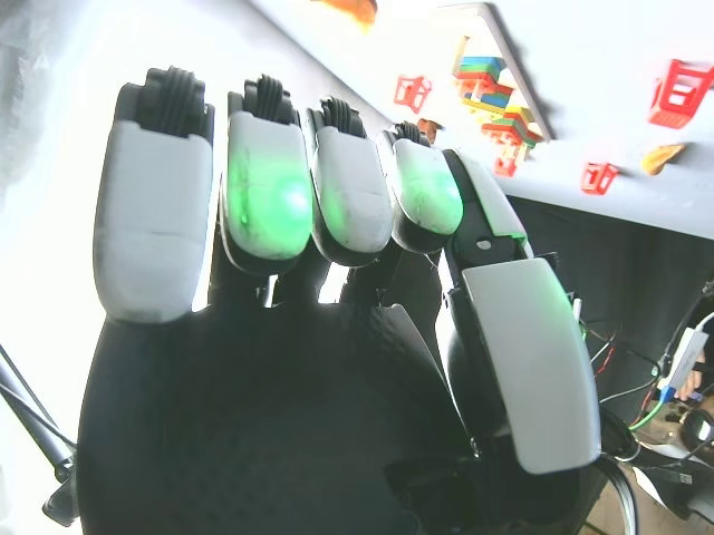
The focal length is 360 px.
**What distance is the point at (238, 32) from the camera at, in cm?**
41.9 centimeters.

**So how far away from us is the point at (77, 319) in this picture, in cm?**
37.5 centimeters.

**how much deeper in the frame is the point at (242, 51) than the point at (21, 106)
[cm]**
12.6 centimeters.

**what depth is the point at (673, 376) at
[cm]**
47.2 centimeters.

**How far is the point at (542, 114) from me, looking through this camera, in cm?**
43.5 centimeters.

